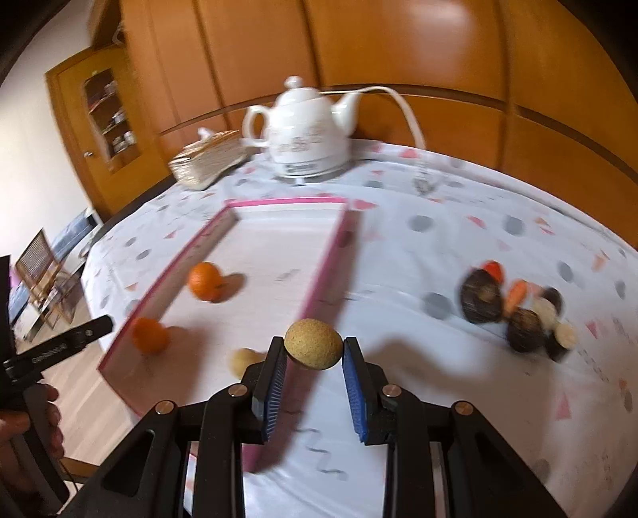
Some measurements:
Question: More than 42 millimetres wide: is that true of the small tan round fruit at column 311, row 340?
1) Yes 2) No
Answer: 2

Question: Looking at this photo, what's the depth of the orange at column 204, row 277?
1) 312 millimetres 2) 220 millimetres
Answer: 2

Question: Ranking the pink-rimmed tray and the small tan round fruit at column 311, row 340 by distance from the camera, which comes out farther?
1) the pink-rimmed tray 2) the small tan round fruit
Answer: 1

